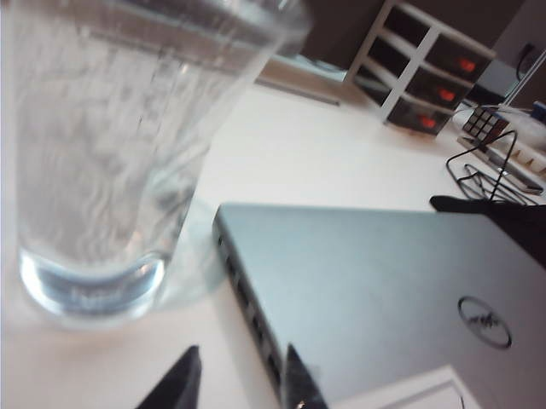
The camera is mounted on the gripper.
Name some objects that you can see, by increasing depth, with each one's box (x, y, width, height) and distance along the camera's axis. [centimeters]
clear drinking glass: [10, 0, 298, 324], 10.3 cm
silver laptop: [214, 204, 332, 204], 22.9 cm
black cable: [445, 130, 93, 75], 57.9 cm
rubik's cube: [462, 107, 47, 36], 83.2 cm

